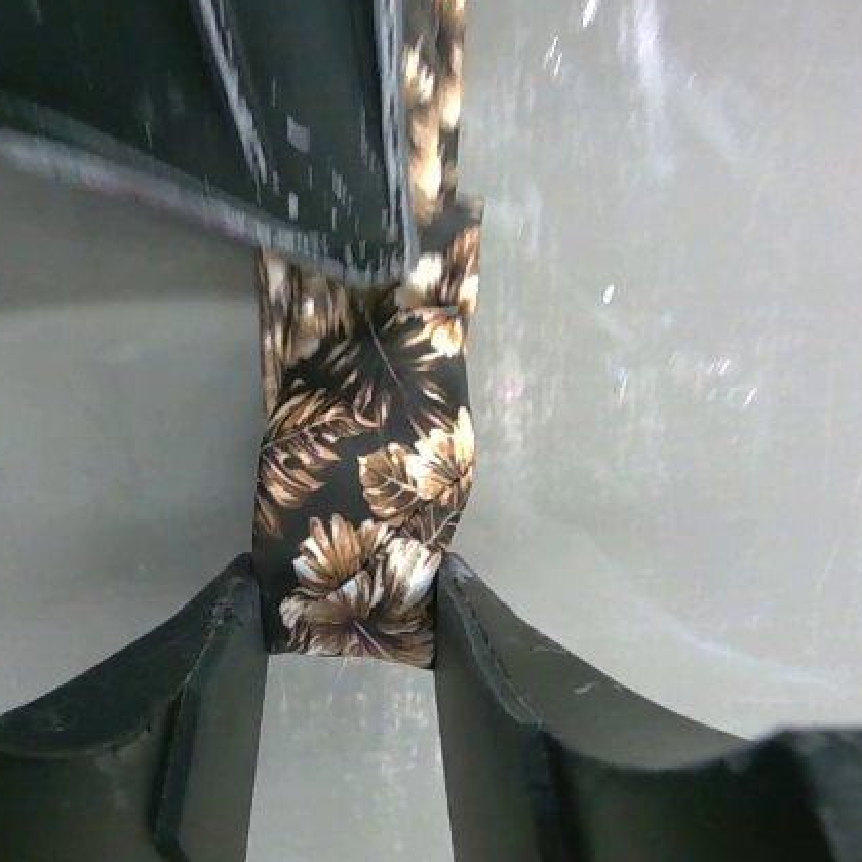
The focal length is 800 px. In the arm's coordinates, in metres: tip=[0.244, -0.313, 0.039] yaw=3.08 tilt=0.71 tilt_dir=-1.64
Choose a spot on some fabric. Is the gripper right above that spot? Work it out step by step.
Fabric: pixel (366, 450)
Where the gripper would land: (348, 574)
Offset right in the image ~ 0.004 m
Offset up in the image ~ 0.024 m
Image right, in the arm's axes = (cos(yaw), sin(yaw)) = (cos(3.08), sin(3.08)) = (-0.998, 0.062)
Image up, in the arm's axes = (-sin(yaw), cos(yaw)) = (-0.062, -0.998)
Move = offset right * image right + offset up * image up = 0.004 * (-0.998, 0.062) + 0.024 * (-0.062, -0.998) = (-0.005, -0.024) m
Goal = tip + move = (0.244, -0.313) + (-0.005, -0.024) = (0.239, -0.337) m
Distance to move = sqrt((-0.005)**2 + (-0.024)**2) = 0.025 m
Lined up (within 0.02 m)? 0.025 >= 0.02, so no
